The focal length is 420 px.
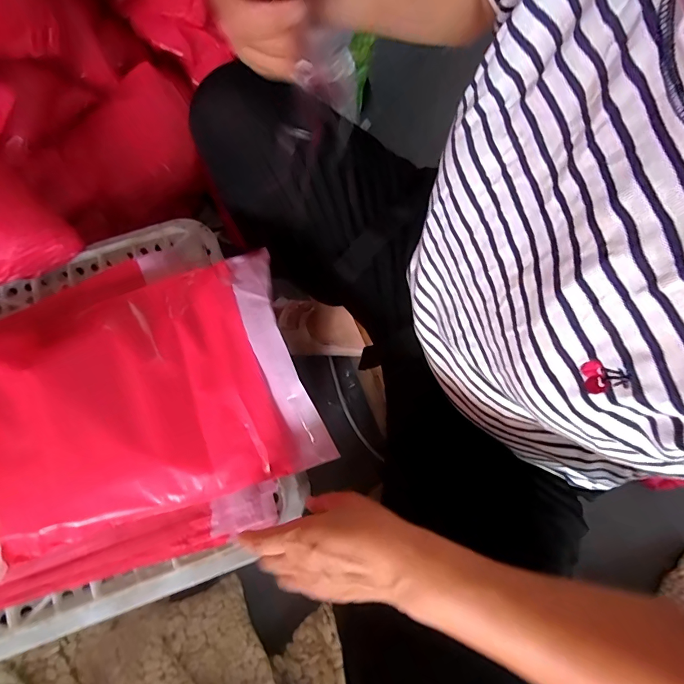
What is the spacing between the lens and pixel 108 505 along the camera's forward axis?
352 millimetres

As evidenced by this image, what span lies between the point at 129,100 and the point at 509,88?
0.637 m

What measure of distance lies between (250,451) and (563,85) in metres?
0.346

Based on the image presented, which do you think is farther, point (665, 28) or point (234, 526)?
point (234, 526)

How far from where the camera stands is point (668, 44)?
0.549 feet

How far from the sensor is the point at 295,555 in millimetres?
311

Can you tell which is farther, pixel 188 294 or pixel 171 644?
pixel 171 644

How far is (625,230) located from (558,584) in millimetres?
232

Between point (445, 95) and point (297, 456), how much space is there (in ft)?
3.503

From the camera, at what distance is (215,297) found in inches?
16.92

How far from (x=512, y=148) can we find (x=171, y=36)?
693mm

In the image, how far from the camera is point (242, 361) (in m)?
0.403

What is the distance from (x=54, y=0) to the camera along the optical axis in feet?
1.955

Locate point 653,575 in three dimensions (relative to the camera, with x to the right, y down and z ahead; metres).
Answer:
(0.538, 0.406, 0.726)

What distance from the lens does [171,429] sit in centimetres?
37.1

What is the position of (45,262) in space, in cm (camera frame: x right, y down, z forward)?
(-35.0, -9.3, 48.1)

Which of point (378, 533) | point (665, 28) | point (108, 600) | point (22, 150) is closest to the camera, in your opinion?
point (665, 28)

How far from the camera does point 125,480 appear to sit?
13.99 inches

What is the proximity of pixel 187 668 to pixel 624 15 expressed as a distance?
77.4cm

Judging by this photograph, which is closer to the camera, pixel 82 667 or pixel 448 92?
pixel 82 667

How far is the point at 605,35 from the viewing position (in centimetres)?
19.3

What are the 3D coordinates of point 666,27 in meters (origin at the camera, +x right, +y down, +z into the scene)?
(0.121, -0.117, 0.167)

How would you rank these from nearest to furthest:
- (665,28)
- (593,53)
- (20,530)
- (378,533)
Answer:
1. (665,28)
2. (593,53)
3. (378,533)
4. (20,530)
